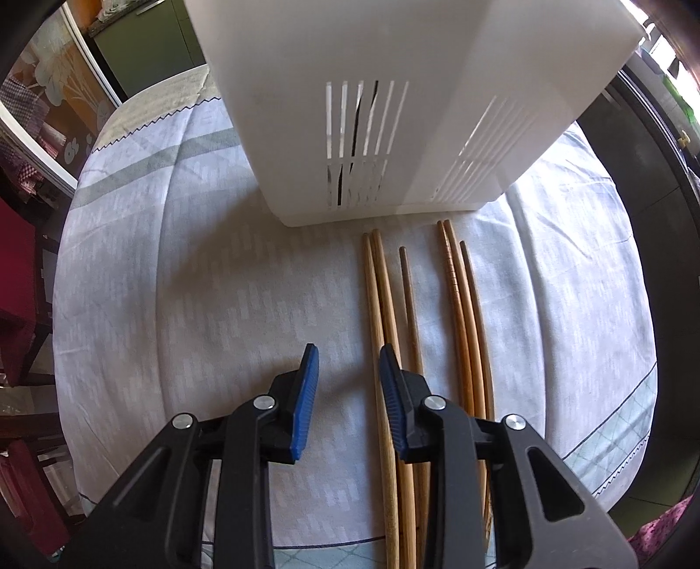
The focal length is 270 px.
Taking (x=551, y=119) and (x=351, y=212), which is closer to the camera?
(x=551, y=119)

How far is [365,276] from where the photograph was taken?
5.67 inches

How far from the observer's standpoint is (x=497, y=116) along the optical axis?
7.0 cm

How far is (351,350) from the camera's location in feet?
0.444

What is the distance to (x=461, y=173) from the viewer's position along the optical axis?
4.32 inches

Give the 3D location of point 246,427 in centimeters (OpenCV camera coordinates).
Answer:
(-3.0, 4.1, 6.7)

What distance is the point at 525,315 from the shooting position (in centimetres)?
14.4

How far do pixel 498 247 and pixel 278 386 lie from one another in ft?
0.493

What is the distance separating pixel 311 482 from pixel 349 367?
70mm

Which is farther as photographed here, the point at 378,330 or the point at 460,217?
the point at 460,217

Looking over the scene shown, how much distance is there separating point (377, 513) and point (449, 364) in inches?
3.90

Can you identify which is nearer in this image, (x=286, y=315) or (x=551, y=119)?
(x=551, y=119)

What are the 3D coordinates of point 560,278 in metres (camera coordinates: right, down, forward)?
(0.155, -0.006, 0.151)

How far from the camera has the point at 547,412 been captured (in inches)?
5.10

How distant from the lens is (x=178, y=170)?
157 millimetres

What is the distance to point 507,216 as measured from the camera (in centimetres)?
15.9

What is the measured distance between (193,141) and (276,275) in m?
0.138
